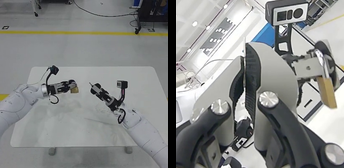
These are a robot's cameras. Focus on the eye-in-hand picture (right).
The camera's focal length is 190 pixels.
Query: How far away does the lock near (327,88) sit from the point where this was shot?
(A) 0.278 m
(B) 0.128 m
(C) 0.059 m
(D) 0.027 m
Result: (A)
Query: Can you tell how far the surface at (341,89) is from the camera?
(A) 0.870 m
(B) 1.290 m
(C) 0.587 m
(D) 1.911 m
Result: (C)
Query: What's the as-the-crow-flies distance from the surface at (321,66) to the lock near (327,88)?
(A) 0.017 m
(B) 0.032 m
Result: (B)
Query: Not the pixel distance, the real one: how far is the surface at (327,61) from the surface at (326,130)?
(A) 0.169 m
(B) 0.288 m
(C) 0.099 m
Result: (B)
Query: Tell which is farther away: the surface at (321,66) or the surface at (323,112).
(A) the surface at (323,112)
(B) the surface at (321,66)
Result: (A)
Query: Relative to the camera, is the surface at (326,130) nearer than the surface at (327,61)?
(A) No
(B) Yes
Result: (A)
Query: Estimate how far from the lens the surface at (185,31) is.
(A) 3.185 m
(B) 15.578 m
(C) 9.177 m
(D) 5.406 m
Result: (D)
